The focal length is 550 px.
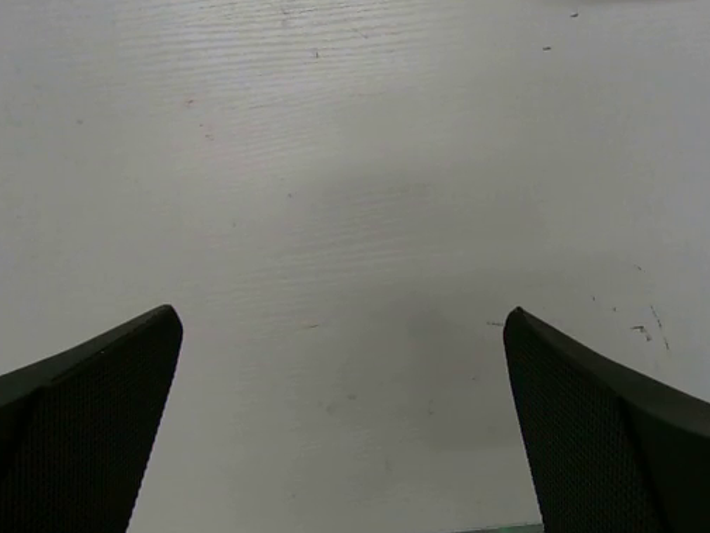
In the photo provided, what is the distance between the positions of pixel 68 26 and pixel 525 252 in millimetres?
291

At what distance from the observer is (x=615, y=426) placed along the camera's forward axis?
0.08 metres

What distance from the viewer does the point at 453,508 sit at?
365mm

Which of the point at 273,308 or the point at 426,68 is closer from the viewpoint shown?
the point at 426,68

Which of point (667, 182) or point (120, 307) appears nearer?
point (667, 182)

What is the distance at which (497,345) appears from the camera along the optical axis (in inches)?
13.32

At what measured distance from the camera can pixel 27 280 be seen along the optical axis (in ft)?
1.12

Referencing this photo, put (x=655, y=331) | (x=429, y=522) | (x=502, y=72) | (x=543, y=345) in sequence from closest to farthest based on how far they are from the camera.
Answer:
(x=543, y=345) < (x=502, y=72) < (x=655, y=331) < (x=429, y=522)

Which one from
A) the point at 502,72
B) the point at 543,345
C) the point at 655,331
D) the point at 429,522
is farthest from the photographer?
the point at 429,522

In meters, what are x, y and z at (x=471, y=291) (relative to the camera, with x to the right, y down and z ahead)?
(0.070, 0.015, 0.331)

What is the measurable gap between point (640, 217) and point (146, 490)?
1.177 feet

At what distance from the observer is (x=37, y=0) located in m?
0.30

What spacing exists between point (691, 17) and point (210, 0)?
0.865 ft

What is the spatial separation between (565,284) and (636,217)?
0.06 m

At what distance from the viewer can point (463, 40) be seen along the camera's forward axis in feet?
0.98

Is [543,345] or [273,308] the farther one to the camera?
[273,308]

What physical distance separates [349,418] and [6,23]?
1.005 ft

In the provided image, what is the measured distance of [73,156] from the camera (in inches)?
12.67

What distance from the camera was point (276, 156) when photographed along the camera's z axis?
1.042 ft

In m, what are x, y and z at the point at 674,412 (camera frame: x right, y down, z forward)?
(0.047, 0.021, 0.079)

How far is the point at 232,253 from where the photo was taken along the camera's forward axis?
0.33m

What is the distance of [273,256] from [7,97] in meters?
0.18

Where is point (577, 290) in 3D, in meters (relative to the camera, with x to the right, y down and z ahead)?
(0.134, 0.014, 0.329)
